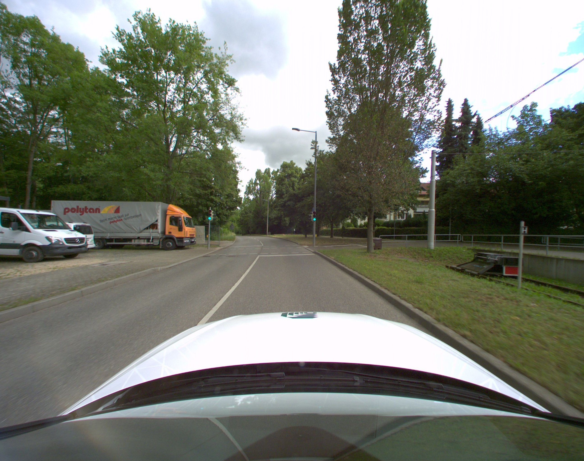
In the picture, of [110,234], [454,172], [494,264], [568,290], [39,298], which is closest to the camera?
[39,298]

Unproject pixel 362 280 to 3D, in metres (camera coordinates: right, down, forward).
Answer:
(1.90, 1.46, 6.25)

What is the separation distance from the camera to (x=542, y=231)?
780 inches

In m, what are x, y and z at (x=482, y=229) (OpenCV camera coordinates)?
(17.30, 0.00, 20.30)

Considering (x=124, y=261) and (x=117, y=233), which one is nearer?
(x=124, y=261)

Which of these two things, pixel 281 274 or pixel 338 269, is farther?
pixel 338 269

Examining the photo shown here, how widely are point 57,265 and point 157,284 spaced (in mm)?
6057

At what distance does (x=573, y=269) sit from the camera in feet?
27.4

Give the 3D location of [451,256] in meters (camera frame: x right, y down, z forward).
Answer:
(9.51, 1.63, 13.35)

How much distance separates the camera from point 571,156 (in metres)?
15.6

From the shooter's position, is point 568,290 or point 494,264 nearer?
point 568,290

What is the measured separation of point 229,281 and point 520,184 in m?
23.7

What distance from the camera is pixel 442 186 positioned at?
2521cm

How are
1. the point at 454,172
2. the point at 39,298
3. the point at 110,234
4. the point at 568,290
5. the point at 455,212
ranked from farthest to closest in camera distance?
the point at 455,212 > the point at 454,172 > the point at 110,234 > the point at 568,290 > the point at 39,298

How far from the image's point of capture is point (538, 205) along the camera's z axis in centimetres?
1771

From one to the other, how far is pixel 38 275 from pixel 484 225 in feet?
94.8

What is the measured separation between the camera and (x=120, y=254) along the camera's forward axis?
1334 cm

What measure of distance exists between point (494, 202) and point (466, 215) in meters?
2.68

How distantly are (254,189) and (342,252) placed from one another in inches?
2333

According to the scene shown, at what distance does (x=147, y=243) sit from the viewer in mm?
15786

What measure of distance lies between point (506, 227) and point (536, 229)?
2.50 meters

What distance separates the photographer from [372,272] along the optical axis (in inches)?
266

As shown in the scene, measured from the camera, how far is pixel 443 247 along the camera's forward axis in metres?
14.9
